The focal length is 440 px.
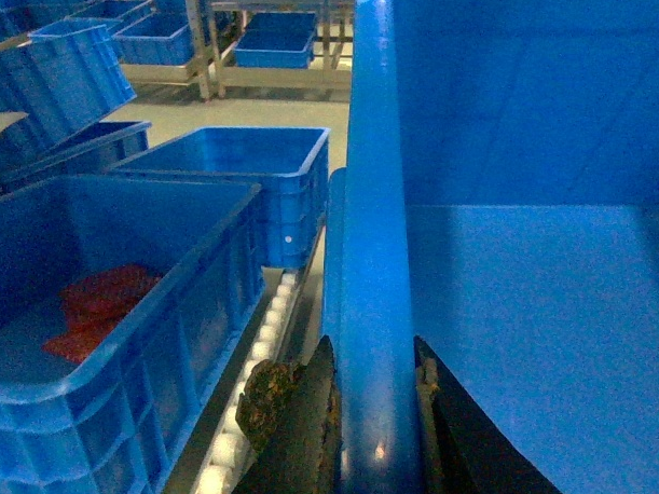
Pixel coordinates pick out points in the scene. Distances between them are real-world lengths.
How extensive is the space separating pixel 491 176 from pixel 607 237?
0.091 m

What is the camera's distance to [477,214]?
311 millimetres

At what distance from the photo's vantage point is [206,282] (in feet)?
1.454

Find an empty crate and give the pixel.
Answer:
[251,176]

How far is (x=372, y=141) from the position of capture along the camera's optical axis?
13.0cm

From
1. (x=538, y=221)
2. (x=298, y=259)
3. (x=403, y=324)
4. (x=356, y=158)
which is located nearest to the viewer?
(x=403, y=324)

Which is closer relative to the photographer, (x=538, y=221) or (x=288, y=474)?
(x=288, y=474)

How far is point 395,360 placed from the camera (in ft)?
0.285

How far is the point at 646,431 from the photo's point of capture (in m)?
0.222

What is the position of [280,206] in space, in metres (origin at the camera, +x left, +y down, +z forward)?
(0.073, -0.061, 0.663)

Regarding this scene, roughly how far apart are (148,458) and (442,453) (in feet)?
1.129

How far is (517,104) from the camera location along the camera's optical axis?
0.246m

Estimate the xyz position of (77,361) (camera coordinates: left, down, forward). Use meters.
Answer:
(0.286, 0.131, 0.492)

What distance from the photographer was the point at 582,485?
207mm

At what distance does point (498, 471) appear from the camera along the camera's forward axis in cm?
6.5

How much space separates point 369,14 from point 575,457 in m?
0.232

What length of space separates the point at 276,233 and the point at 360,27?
0.528 metres

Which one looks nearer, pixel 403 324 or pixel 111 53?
pixel 403 324
